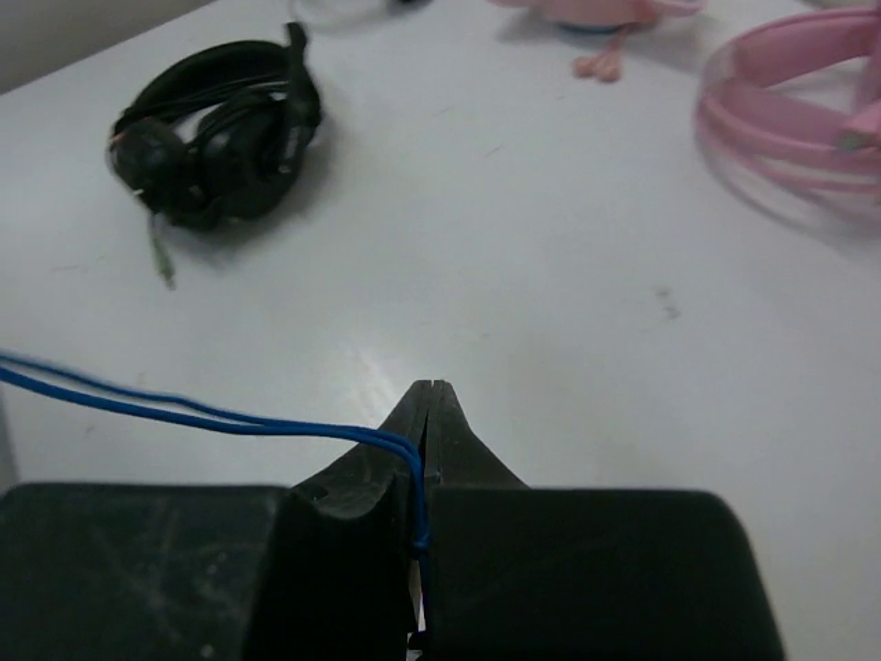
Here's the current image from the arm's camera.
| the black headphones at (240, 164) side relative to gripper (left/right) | Left. |
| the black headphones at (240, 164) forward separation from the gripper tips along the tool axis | 22.8 cm. |
